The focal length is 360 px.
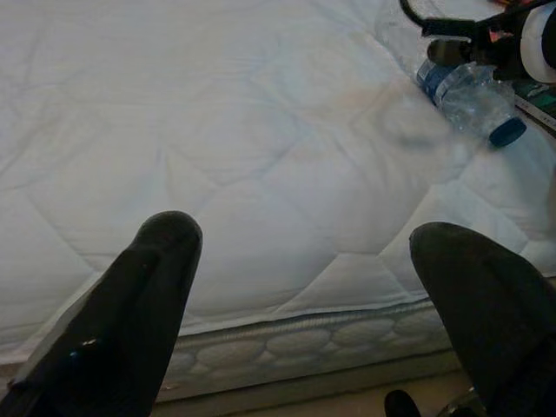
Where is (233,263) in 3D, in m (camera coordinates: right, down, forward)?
(-0.035, 0.042, 0.266)

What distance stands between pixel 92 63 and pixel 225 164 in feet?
0.618

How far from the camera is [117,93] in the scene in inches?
13.12

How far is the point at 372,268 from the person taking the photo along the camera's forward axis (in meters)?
0.286

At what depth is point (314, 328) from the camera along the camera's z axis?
0.309m

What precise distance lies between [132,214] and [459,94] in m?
0.320

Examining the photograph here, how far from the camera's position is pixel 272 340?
0.313 meters

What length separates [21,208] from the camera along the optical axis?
0.260m

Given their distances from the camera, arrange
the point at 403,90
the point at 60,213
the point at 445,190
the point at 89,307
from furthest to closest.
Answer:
the point at 403,90 → the point at 445,190 → the point at 60,213 → the point at 89,307

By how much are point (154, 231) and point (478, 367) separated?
0.253 feet

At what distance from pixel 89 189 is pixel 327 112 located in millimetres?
218

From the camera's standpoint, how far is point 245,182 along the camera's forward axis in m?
0.289

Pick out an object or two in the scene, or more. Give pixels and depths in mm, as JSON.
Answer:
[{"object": "bottle", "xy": [464, 91], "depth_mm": 347}]

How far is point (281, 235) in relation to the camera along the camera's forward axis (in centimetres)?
27.5

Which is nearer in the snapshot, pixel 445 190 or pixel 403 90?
pixel 445 190

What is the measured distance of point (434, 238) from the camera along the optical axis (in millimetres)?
94

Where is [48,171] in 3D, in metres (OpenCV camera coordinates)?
(-0.183, -0.029, 0.278)

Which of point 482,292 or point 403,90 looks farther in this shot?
point 403,90
